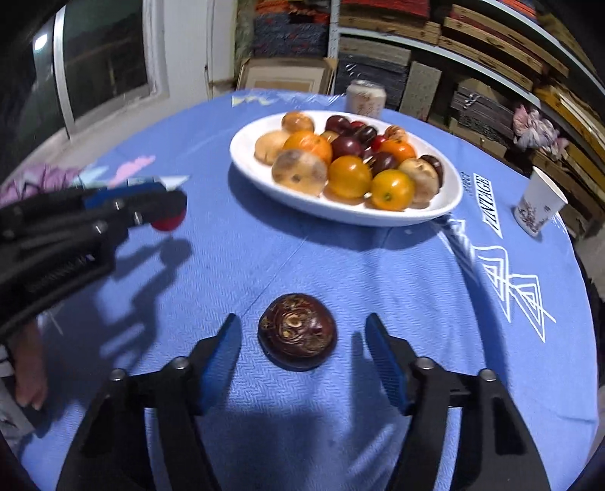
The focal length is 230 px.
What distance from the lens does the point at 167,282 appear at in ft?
0.49

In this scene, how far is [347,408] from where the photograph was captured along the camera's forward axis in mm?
105

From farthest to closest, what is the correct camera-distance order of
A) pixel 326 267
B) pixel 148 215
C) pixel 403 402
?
pixel 326 267 → pixel 148 215 → pixel 403 402

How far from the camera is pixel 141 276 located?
150 mm

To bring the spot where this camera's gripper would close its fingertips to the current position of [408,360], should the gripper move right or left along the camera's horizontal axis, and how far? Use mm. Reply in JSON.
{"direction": "right", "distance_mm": 39}

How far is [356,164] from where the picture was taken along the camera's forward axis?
178 mm

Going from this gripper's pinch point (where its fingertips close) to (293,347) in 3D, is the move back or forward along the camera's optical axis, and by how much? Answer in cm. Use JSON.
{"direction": "back", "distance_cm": 2.1}

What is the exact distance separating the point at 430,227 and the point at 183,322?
0.22 meters

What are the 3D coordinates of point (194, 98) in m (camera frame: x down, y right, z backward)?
(-0.972, -0.667, -1.060)

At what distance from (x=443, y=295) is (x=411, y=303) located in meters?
0.03

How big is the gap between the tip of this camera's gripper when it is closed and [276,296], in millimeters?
28

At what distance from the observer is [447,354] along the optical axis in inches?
4.81

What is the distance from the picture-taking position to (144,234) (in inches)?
7.00

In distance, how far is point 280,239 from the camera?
178 millimetres

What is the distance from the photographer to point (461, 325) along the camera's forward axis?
0.444 ft

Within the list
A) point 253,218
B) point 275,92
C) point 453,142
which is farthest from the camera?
point 275,92

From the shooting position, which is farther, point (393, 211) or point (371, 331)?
point (393, 211)

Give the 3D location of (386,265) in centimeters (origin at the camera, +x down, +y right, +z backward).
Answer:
(0.6, 6.2, -16.6)

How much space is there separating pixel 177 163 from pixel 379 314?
0.970 feet

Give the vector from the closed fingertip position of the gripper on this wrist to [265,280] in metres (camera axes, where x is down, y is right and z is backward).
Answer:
(-0.021, -0.027, -0.026)

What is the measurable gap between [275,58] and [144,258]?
1.47 m

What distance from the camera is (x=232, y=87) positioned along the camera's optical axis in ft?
4.01

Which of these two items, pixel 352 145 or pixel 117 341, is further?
pixel 352 145

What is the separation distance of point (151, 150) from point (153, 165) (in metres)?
0.07

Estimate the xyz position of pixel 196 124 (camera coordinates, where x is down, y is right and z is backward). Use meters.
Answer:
(-0.250, -0.202, -0.352)

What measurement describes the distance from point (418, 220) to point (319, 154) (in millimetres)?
101

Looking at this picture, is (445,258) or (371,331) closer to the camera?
(371,331)
